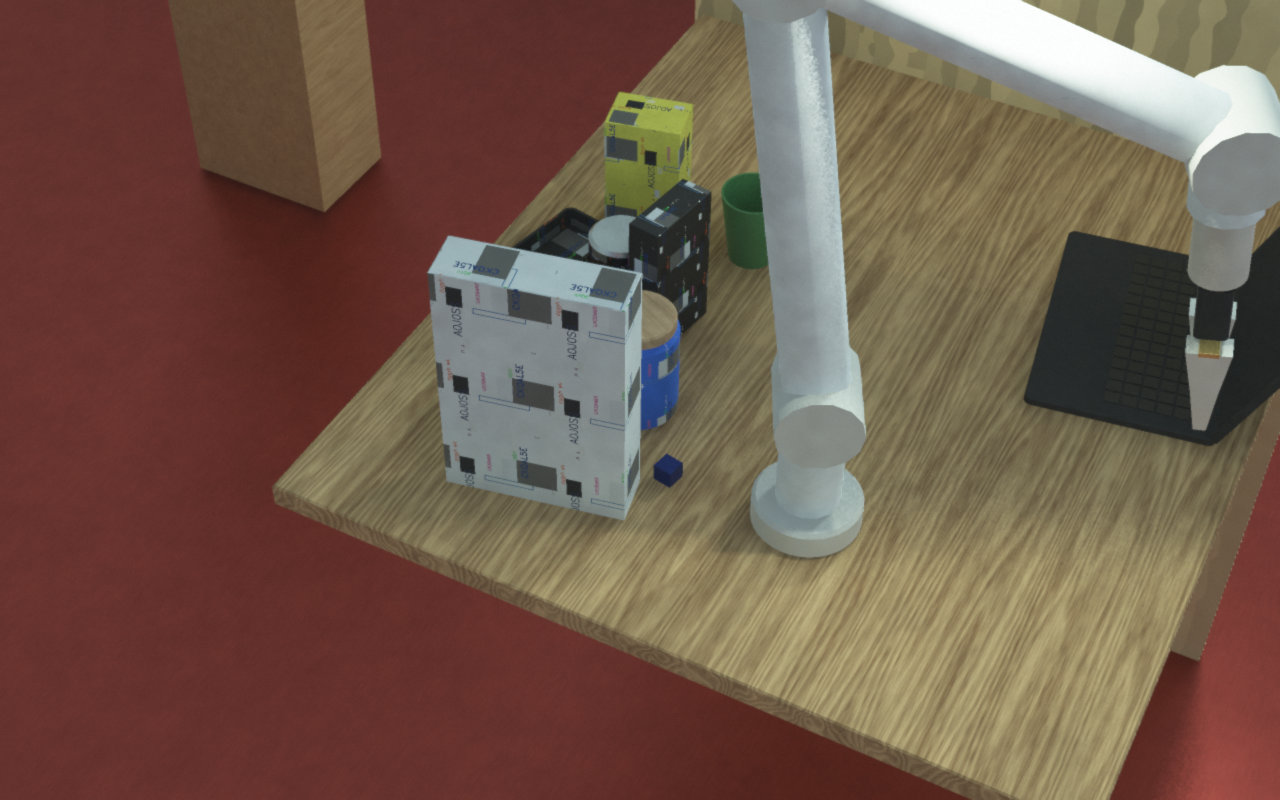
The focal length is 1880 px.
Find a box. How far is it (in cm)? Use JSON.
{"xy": [538, 375], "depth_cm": 182.6}
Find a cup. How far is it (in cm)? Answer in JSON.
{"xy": [744, 221], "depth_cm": 216.4}
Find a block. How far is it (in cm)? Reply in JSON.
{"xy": [668, 470], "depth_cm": 195.9}
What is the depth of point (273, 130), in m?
3.642
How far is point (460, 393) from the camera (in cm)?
187.5
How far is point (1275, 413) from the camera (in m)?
2.577
